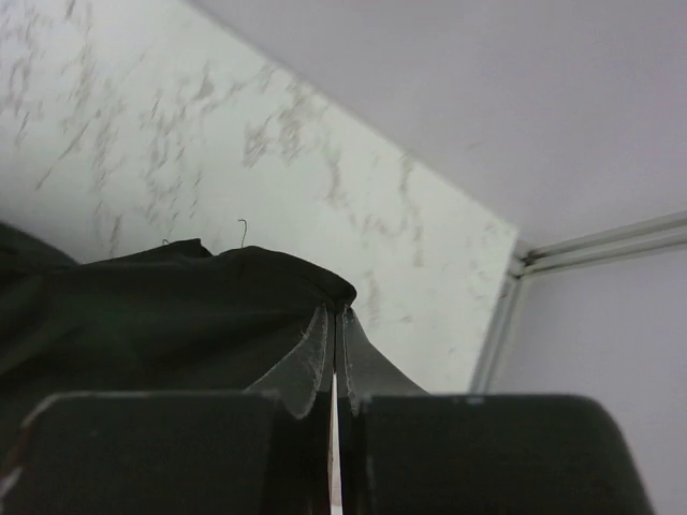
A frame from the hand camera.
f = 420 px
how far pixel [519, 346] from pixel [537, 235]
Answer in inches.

About 6.2 inches

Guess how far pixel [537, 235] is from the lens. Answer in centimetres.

About 59.5 centimetres

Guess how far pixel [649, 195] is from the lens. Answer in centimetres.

About 44.6 centimetres

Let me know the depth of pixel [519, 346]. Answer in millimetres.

About 585 millimetres

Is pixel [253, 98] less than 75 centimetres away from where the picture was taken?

Yes

